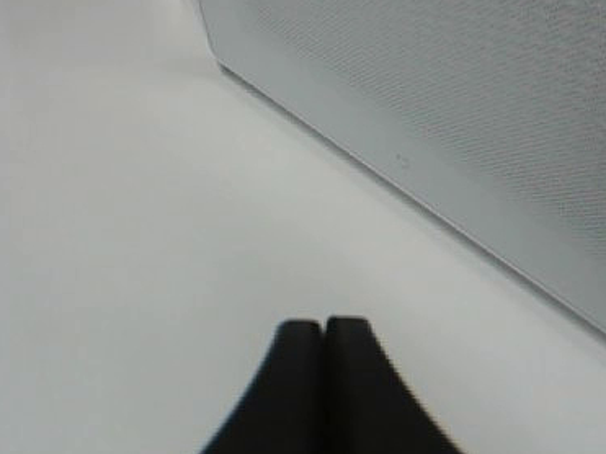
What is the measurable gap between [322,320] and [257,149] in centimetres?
13.2

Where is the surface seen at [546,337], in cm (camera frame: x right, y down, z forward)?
(11.9, 5.4, 39.8)

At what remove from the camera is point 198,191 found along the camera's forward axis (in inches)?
19.11

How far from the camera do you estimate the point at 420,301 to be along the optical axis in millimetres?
419

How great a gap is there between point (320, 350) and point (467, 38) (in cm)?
25.5

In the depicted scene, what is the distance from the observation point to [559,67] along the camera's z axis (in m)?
0.303

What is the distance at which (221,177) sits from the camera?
0.490 m

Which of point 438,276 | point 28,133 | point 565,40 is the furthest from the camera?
point 28,133

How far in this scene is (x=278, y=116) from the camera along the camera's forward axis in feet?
1.698

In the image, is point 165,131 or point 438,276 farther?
point 165,131

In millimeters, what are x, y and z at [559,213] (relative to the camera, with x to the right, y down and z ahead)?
(114, -6, 358)

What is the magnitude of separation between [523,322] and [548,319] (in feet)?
0.040

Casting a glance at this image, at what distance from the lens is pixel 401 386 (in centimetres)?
9.6

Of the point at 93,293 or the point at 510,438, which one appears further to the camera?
the point at 93,293

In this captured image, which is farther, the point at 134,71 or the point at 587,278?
the point at 134,71

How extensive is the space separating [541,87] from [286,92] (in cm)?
21.5

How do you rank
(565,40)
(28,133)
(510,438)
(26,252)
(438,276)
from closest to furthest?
(565,40) < (510,438) < (438,276) < (26,252) < (28,133)

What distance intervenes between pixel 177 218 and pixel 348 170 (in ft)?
0.345

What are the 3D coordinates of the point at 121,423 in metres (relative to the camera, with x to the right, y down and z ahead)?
(-0.087, 0.094, 0.400)

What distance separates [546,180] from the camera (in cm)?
35.1

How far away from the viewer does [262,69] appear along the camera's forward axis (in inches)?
20.07

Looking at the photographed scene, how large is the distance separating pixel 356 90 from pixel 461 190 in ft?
0.257

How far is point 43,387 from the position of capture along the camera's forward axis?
1.368 ft
